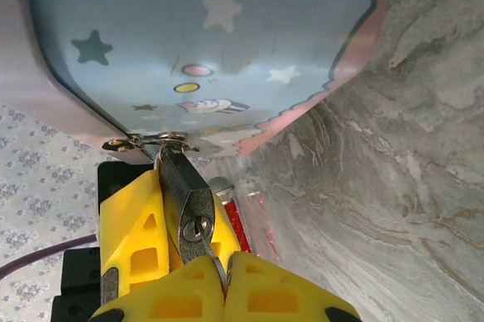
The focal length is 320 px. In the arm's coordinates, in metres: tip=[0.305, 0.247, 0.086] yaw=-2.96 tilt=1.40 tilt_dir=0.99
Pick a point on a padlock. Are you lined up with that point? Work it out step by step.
Padlock: at (193, 210)
Going straight down, the gripper lands at: (438, 210)
Error right in the image ≈ -0.021 m
Error up in the image ≈ -0.011 m
Image right, in the arm's axes = (cos(yaw), sin(yaw)) = (cos(-2.96), sin(-2.96)) = (-0.984, -0.181)
Image up, in the arm's axes = (-sin(yaw), cos(yaw)) = (0.181, -0.984)
Move = error right * image right + error up * image up = -0.021 * (-0.984, -0.181) + (-0.011) * (0.181, -0.984) = (0.019, 0.015) m
Goal = tip + move = (0.305, 0.247) + (0.019, 0.015) = (0.324, 0.262) m
Length of the move = sqrt(0.019^2 + 0.015^2) = 0.024 m
Lined up (within 0.02 m)? 0.024 >= 0.02, so no
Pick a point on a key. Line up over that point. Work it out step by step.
Key: at (207, 245)
Going straight down, the gripper lands at: (438, 210)
Error right in the image ≈ -0.010 m
Error up in the image ≈ -0.023 m
Image right, in the arm's axes = (cos(yaw), sin(yaw)) = (cos(-2.96), sin(-2.96)) = (-0.984, -0.181)
Image up, in the arm's axes = (-sin(yaw), cos(yaw)) = (0.181, -0.984)
Move = error right * image right + error up * image up = -0.010 * (-0.984, -0.181) + (-0.023) * (0.181, -0.984) = (0.006, 0.024) m
Goal = tip + move = (0.305, 0.247) + (0.006, 0.024) = (0.311, 0.271) m
Length of the move = sqrt(0.006^2 + 0.024^2) = 0.025 m
Lined up before the move (within 0.02 m)? 0.025 >= 0.02, so no
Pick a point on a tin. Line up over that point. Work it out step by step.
Tin: at (203, 26)
Going straight down, the gripper lands at: (438, 210)
Error right in the image ≈ -0.042 m
Error up in the image ≈ 0.052 m
Image right, in the arm's axes = (cos(yaw), sin(yaw)) = (cos(-2.96), sin(-2.96)) = (-0.984, -0.181)
Image up, in the arm's axes = (-sin(yaw), cos(yaw)) = (0.181, -0.984)
Move = error right * image right + error up * image up = -0.042 * (-0.984, -0.181) + 0.052 * (0.181, -0.984) = (0.051, -0.044) m
Goal = tip + move = (0.305, 0.247) + (0.051, -0.044) = (0.356, 0.203) m
Length of the move = sqrt(0.051^2 + (-0.044)^2) = 0.067 m
Lined up before the move (within 0.02 m)? 0.067 >= 0.02, so no
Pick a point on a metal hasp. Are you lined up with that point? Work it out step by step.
Metal hasp: at (157, 142)
Going straight down, the gripper lands at: (438, 210)
Error right in the image ≈ -0.050 m
Error up in the image ≈ -0.013 m (measured in the arm's xy plane; from this camera angle, the point appears above the landing spot)
Image right, in the arm's axes = (cos(yaw), sin(yaw)) = (cos(-2.96), sin(-2.96)) = (-0.984, -0.181)
Image up, in the arm's axes = (-sin(yaw), cos(yaw)) = (0.181, -0.984)
Move = error right * image right + error up * image up = -0.050 * (-0.984, -0.181) + (-0.013) * (0.181, -0.984) = (0.047, 0.022) m
Goal = tip + move = (0.305, 0.247) + (0.047, 0.022) = (0.352, 0.269) m
Length of the move = sqrt(0.047^2 + 0.022^2) = 0.052 m
Lined up (within 0.02 m)? 0.052 >= 0.02, so no
